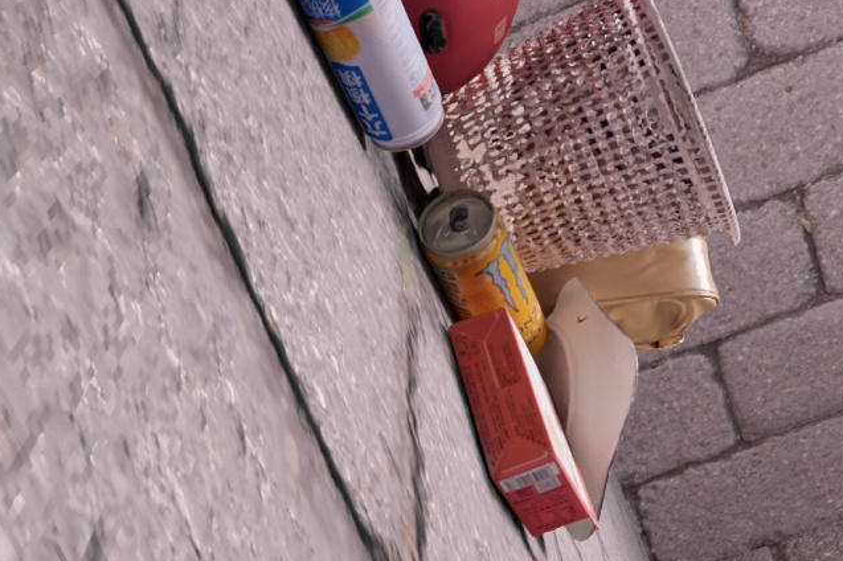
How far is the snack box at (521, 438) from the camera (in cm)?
79.5
